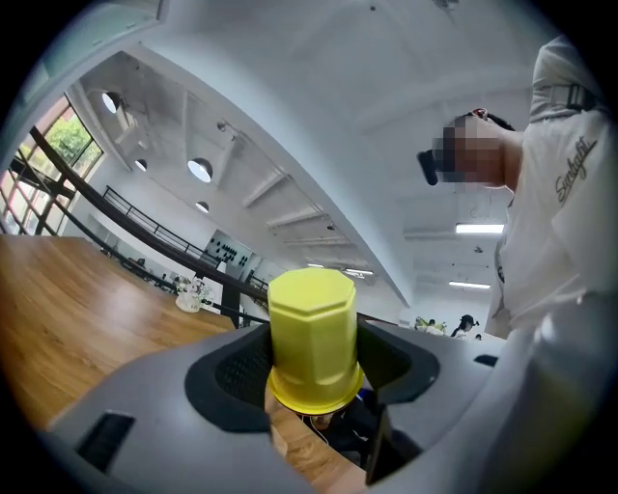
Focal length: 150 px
[request] Find the distance between pixel x=409, y=266 and the camera. Spell it out.
[reply] three hundred eighty-one centimetres
[request] Find the distance between pixel x=219, y=168 and the camera. Spell it out.
[reply] four hundred twenty-four centimetres
[request] Find the distance between pixel x=372, y=233 and the camera. Spell it out.
[reply] two hundred twenty-one centimetres
[request] Find the distance between pixel x=295, y=143 and the camera. Spell it out.
[reply] one hundred twenty-seven centimetres
[request] Find the distance between pixel x=198, y=335 and the camera. Spell it out.
[reply] forty-four centimetres
[request] Find the distance between pixel x=432, y=191 and the camera. Spell it out.
[reply] two hundred twenty centimetres
[request] How far is pixel x=213, y=324 from where the picture was taken? Spell it out.
[reply] sixty centimetres
[request] What's the as-the-crow-flies distance from pixel x=372, y=233 to pixel x=198, y=335? Spell it out.
[reply] two hundred thirty-four centimetres
